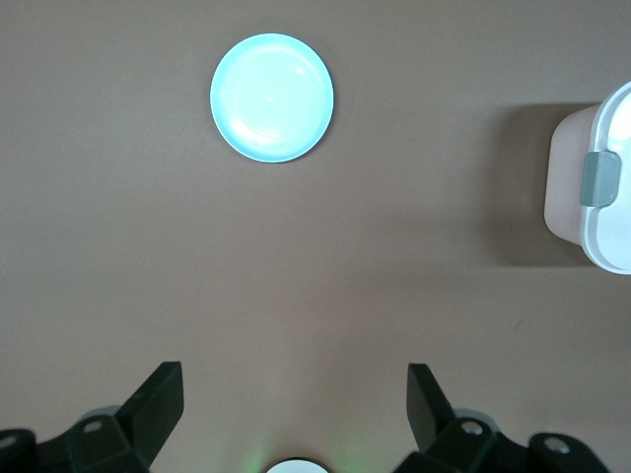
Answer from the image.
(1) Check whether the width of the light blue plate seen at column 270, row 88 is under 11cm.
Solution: no
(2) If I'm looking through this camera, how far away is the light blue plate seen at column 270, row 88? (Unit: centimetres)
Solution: approximately 57.8cm
